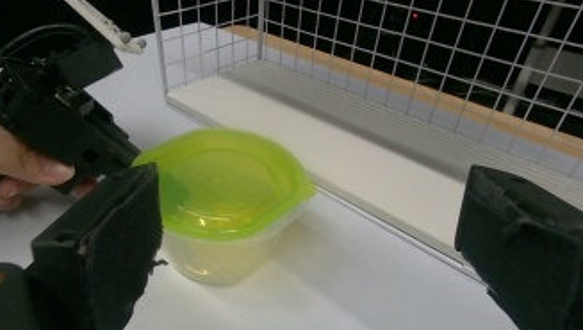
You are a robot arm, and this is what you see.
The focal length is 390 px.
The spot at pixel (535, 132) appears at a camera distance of 0.417 m.
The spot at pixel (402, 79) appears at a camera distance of 0.510 m.
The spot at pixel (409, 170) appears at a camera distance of 0.338 m.
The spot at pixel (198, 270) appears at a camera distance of 0.226 m.
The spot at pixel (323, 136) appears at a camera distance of 0.372 m.
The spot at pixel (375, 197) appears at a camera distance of 0.307 m.
